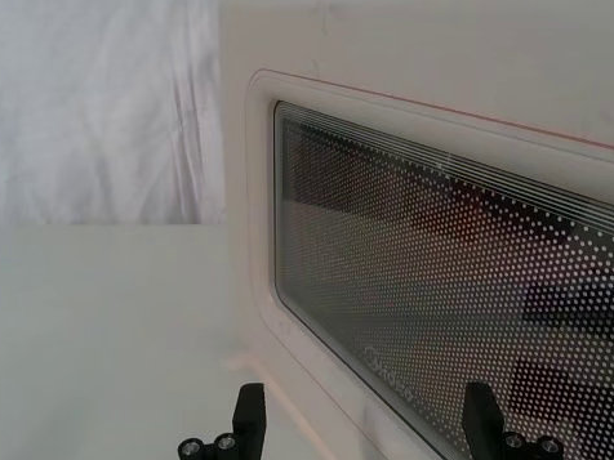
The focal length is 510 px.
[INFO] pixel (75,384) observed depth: 37.5 cm
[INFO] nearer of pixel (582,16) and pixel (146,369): pixel (582,16)
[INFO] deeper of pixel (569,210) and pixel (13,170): pixel (13,170)
